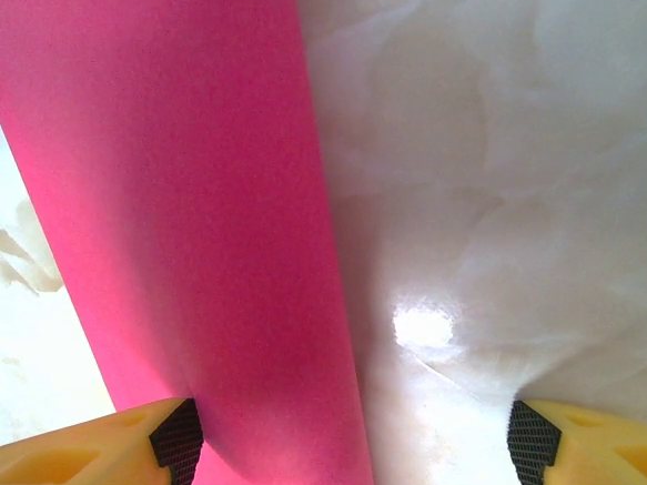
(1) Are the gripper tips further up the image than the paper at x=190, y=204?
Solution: no
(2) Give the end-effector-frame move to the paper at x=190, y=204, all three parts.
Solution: left: 34 millimeters, up: 42 millimeters and forward: 16 millimeters
